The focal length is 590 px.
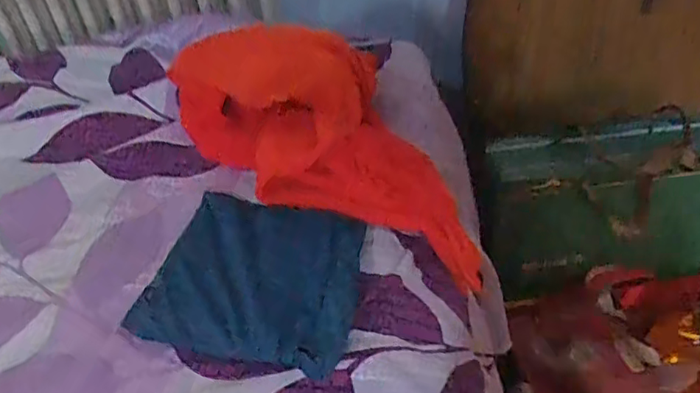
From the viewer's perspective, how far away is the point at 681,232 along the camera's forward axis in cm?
89.4

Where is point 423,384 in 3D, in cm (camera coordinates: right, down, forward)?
(5.8, 15.0, 47.1)

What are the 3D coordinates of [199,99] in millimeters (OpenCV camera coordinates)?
(-166, -107, 651)

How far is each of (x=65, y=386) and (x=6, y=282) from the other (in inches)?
5.71

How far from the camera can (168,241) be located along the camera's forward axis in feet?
1.938

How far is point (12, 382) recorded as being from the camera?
1.604 ft

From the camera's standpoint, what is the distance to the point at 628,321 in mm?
933

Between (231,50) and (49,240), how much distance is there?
0.277 metres

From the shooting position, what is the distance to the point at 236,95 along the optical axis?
0.657m

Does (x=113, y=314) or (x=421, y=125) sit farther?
(x=421, y=125)

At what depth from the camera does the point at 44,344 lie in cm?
51.3

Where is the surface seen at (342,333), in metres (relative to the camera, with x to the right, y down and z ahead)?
(-0.006, 0.114, 0.488)

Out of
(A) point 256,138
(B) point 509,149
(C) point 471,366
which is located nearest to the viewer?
(C) point 471,366

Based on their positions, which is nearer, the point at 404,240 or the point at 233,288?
the point at 233,288

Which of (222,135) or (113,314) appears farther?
(222,135)

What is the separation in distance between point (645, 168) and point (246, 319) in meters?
0.554

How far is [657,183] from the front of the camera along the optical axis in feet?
2.554

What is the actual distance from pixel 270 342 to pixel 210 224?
14.5cm

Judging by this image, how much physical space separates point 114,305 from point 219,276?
4.19 inches

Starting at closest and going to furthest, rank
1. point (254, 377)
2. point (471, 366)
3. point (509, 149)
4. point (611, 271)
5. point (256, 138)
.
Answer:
1. point (254, 377)
2. point (471, 366)
3. point (256, 138)
4. point (509, 149)
5. point (611, 271)

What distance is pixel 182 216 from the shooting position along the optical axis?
0.613 m

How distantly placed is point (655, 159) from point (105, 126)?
70.1 centimetres

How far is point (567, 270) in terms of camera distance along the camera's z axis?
2.981 ft
